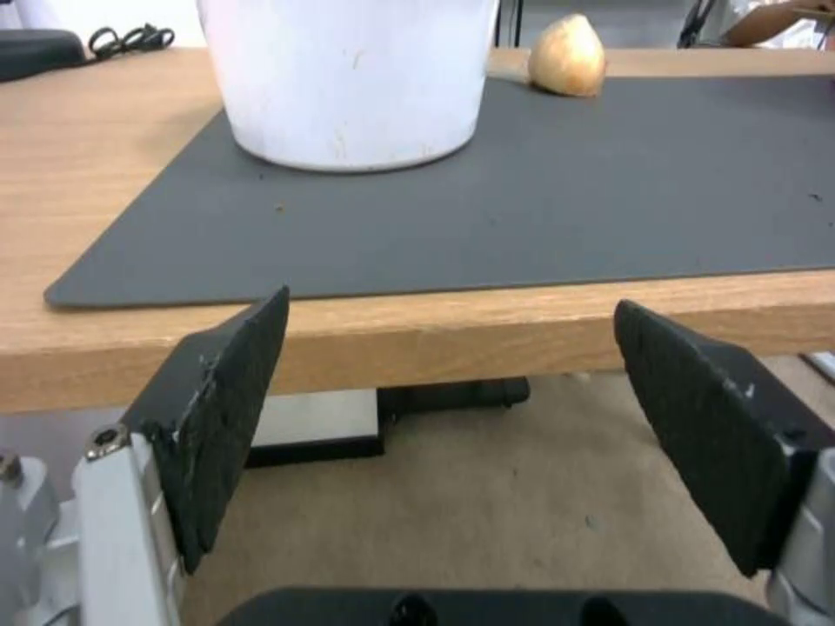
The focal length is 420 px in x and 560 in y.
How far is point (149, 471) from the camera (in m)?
0.073
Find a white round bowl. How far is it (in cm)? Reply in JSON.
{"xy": [349, 78], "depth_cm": 25.8}
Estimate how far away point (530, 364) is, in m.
0.185
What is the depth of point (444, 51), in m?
0.273
